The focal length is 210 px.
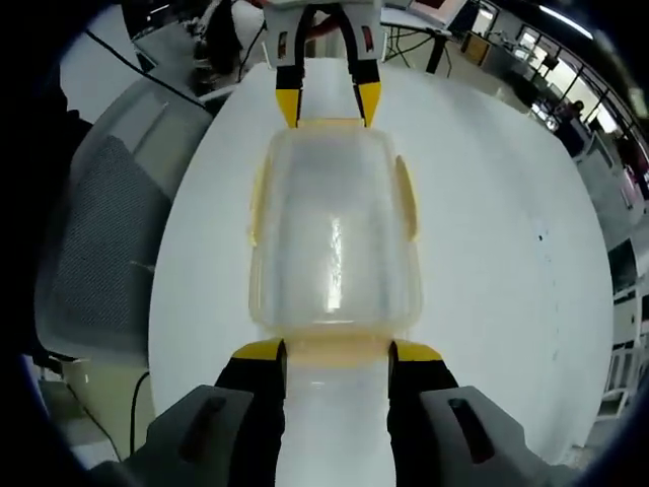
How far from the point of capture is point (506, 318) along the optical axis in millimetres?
198

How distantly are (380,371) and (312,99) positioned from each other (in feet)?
1.367

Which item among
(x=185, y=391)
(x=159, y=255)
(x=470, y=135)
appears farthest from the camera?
(x=470, y=135)

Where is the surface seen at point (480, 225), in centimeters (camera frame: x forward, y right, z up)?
(24.1, 20.0, 2.8)

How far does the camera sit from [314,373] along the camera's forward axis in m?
0.180

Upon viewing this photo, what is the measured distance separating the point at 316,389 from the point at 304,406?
24 millimetres

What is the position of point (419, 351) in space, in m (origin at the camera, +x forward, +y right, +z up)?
(0.088, 0.041, -0.050)

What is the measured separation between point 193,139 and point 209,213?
18.4cm

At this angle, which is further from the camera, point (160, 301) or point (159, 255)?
point (159, 255)

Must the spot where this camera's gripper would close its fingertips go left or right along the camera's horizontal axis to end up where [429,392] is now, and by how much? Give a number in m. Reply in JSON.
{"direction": "right", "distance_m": 0.023}

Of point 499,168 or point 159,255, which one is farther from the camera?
point 499,168

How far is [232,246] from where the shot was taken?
0.730 feet

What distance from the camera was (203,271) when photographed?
21.1 centimetres

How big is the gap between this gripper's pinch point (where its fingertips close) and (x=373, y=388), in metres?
0.101

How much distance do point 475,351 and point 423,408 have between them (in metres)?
0.206

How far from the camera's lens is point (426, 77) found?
0.397 metres

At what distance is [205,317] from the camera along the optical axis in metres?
0.194

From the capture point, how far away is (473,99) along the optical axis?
0.382m

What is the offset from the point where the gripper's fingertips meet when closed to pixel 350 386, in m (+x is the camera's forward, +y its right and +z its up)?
(0.049, 0.006, -0.080)

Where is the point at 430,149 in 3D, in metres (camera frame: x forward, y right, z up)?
(0.284, 0.152, 0.150)

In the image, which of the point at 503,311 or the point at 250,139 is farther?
the point at 250,139

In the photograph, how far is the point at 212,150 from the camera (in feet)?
0.903

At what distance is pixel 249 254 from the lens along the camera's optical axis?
22.0 centimetres

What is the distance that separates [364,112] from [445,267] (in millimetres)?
184

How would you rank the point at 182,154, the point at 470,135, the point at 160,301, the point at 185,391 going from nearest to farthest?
the point at 185,391 < the point at 160,301 < the point at 182,154 < the point at 470,135

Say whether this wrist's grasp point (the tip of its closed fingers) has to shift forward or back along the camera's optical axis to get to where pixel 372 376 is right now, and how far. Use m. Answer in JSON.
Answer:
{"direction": "forward", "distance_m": 0.053}

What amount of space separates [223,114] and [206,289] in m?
0.321
